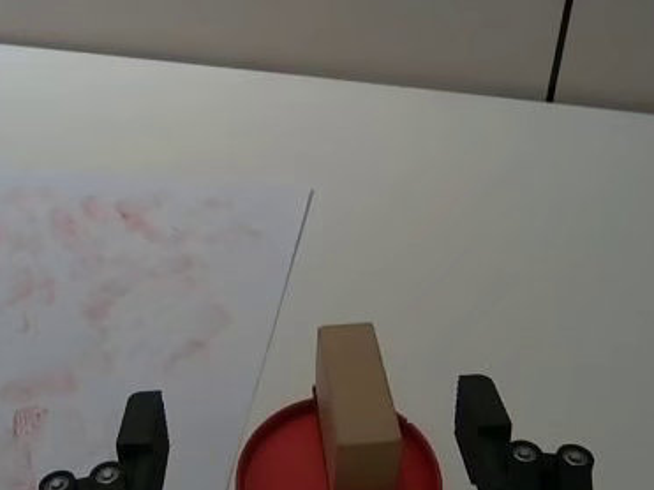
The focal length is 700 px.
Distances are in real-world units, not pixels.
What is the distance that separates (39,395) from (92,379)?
0.066 ft

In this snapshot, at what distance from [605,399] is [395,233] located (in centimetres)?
12.1

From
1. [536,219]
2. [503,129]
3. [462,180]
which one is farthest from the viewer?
[503,129]

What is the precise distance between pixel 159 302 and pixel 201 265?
0.095 ft

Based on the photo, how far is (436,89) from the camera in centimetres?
46.4

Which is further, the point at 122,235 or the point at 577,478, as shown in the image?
the point at 122,235

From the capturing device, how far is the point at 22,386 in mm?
263

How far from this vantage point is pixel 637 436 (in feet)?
0.827

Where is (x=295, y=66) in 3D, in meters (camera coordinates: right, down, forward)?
(-0.022, -0.125, 0.480)

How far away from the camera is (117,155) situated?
1.296 feet

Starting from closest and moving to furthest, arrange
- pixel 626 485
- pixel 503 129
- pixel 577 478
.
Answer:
pixel 577 478 < pixel 626 485 < pixel 503 129

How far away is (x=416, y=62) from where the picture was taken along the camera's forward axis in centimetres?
45.6

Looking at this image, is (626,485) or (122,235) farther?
(122,235)

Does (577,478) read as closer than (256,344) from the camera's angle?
Yes

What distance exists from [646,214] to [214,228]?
214 mm

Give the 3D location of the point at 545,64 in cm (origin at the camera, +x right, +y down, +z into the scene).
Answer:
(13.6, -11.3, 43.6)

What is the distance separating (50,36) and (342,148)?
0.270 meters

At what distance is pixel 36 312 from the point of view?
295mm

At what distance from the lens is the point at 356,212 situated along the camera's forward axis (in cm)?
35.3

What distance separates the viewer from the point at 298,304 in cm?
30.3

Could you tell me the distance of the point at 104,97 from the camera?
17.73 inches

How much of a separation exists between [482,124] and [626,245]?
0.125m

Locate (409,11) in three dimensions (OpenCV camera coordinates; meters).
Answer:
(0.052, -0.148, 0.437)
